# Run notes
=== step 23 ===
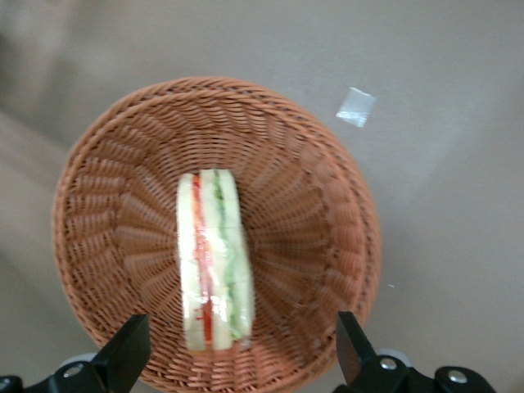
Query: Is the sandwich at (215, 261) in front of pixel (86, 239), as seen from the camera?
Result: Yes
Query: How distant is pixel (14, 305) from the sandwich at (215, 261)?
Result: 311 mm
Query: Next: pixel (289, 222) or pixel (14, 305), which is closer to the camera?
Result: Pixel (289, 222)
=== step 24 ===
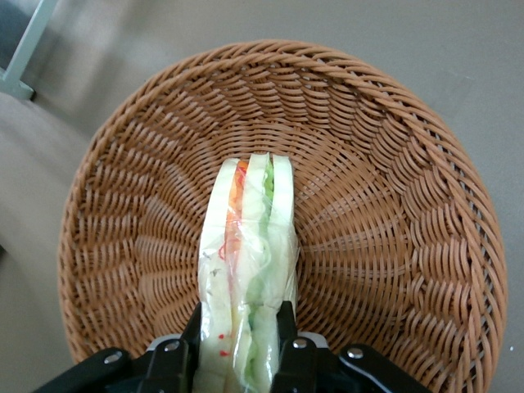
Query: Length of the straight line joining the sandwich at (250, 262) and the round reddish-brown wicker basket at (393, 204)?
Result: 120 mm
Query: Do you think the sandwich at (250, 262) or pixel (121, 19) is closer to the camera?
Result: The sandwich at (250, 262)
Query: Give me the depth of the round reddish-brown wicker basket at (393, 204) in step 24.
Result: 219 mm
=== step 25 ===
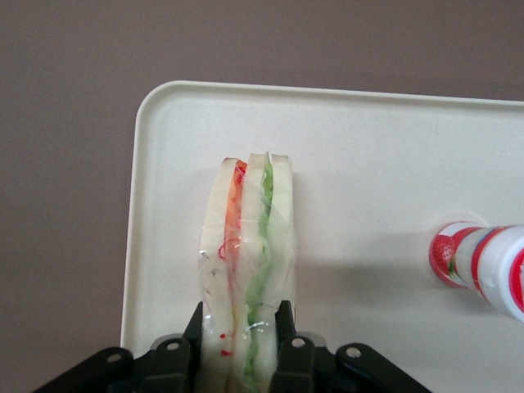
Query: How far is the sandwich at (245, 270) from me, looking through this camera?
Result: 140 mm
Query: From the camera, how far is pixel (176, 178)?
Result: 249 mm
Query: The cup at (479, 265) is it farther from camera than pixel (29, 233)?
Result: No
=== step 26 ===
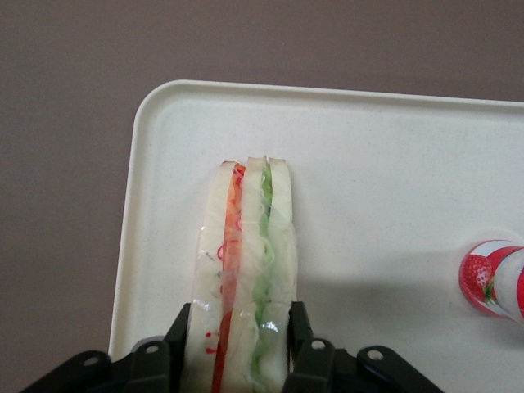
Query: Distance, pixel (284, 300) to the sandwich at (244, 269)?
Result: 22 mm
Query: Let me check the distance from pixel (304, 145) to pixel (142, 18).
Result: 157 mm
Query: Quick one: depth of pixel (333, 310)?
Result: 216 mm
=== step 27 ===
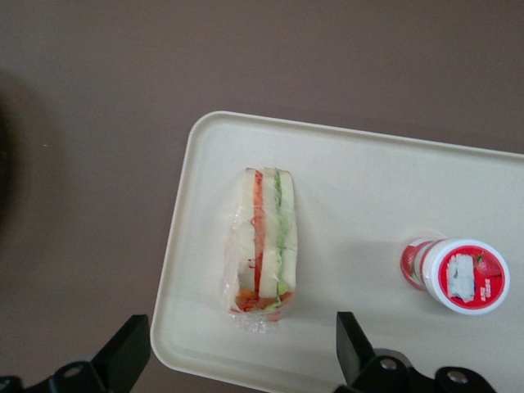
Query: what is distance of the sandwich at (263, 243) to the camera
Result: 245 mm
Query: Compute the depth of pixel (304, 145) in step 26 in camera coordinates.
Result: 224 mm
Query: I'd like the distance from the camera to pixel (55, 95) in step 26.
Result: 240 mm
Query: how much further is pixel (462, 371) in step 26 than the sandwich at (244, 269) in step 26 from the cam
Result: 76 mm
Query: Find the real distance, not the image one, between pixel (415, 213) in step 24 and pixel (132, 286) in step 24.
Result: 231 mm
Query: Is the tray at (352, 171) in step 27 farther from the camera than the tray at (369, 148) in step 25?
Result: Yes
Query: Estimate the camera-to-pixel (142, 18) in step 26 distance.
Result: 240 mm
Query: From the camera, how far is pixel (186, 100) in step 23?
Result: 262 mm
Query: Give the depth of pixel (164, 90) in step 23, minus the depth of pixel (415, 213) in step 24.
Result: 52 mm
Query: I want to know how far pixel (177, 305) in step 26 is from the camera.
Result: 222 mm
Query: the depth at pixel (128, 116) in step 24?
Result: 230 mm
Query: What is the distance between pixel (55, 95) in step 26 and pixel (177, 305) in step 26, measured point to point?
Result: 183 mm
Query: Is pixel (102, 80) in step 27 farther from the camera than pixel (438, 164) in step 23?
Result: Yes
